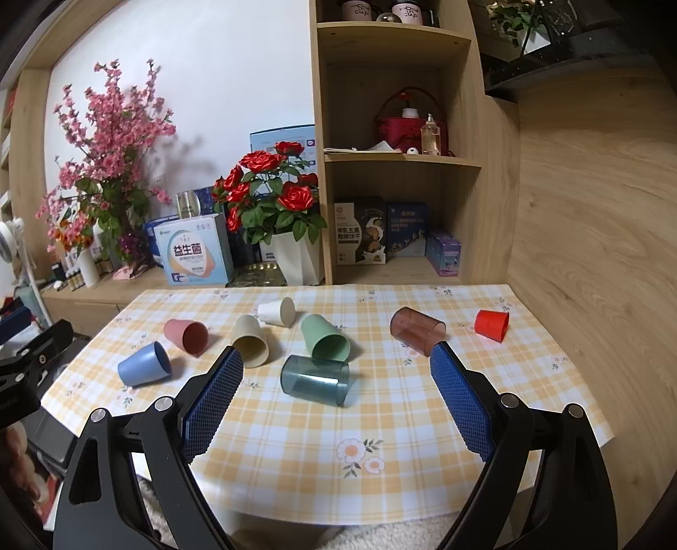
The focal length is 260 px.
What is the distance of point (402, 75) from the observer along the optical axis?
0.706 metres

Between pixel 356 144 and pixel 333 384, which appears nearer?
pixel 333 384

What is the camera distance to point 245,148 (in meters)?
0.905

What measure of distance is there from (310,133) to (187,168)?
0.587 metres

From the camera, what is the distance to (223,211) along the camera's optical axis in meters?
0.810

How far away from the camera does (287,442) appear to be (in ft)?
1.016

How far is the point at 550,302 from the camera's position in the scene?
45.8 cm

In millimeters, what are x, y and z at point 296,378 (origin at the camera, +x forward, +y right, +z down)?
(359, -54, 142)

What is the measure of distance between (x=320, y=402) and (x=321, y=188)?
18.72 inches

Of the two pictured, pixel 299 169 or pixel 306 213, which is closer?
pixel 306 213

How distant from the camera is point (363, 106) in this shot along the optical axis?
77.8cm

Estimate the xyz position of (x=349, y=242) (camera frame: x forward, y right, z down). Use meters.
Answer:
(0.886, 0.054, -0.131)

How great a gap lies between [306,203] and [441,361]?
53.1 cm

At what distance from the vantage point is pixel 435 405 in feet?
1.148

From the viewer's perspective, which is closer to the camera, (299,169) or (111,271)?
(299,169)

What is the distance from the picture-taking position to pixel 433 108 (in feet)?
2.388

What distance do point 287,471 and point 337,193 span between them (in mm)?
890
